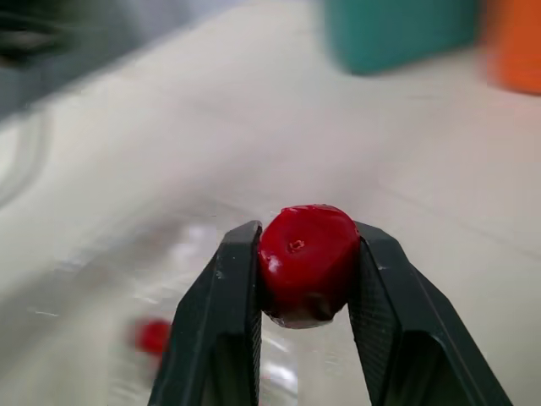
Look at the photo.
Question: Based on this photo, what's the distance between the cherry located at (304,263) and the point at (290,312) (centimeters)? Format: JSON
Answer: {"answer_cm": 1.2}

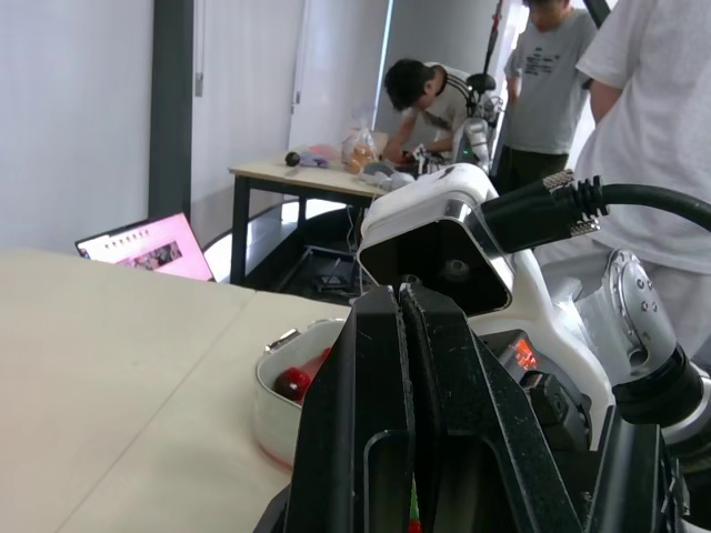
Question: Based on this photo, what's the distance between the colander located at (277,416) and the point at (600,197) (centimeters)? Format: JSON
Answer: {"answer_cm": 29.2}

